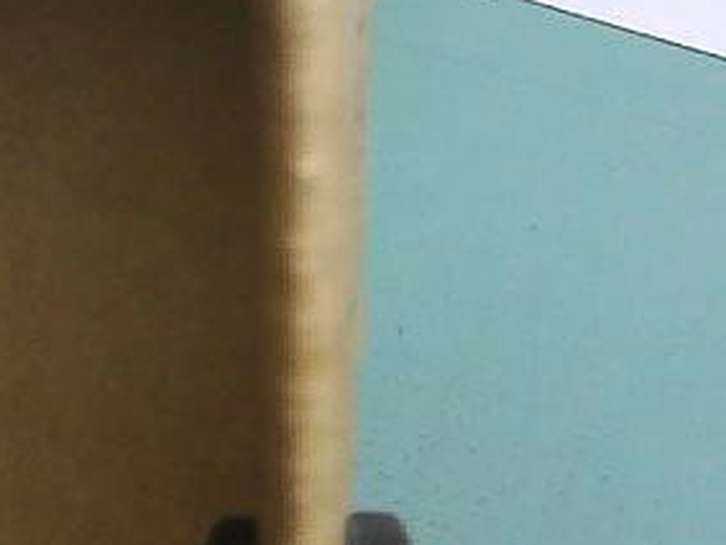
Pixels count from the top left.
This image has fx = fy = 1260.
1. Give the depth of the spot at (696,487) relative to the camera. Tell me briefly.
The z-distance from the camera to the spot at (696,487) is 54.6 centimeters.
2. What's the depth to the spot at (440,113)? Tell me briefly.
The range from the camera to the spot at (440,113) is 62.8 centimeters.
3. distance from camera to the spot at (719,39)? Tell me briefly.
The distance between the lens and the spot at (719,39) is 66.6 centimeters.
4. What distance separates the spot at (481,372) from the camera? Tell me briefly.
The range from the camera to the spot at (481,372) is 55.9 centimeters.
